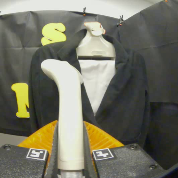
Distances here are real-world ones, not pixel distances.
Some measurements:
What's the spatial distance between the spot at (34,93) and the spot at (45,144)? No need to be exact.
The distance from the spot at (34,93) to the spot at (45,144) is 23 cm.
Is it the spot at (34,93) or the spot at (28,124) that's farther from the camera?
Seen from the camera, of the spot at (34,93) and the spot at (28,124) the further one is the spot at (28,124).
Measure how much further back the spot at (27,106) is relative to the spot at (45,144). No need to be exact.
Compared with the spot at (45,144), the spot at (27,106) is farther from the lens by 60 cm.
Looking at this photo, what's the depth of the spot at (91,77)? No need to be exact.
The depth at the spot at (91,77) is 31 cm.
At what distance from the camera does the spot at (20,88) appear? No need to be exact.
The photo places the spot at (20,88) at a depth of 65 cm.
